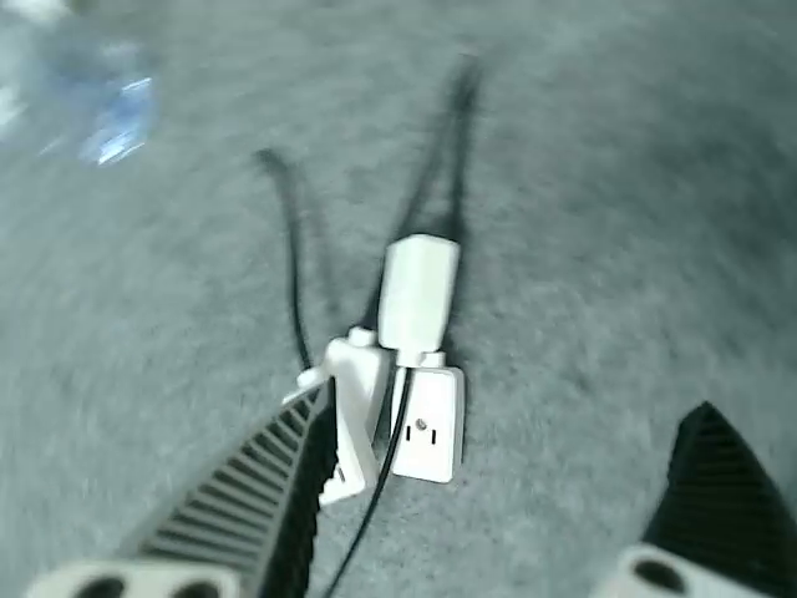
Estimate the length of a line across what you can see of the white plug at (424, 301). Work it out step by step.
Real span ≈ 3.2 cm
Edges: (380, 294), (449, 306)
Span in pixels = √((449 - 380)² + (306 - 294)²) = 70 px
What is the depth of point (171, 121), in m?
0.306
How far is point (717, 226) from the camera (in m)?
0.217
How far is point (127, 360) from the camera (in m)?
0.323
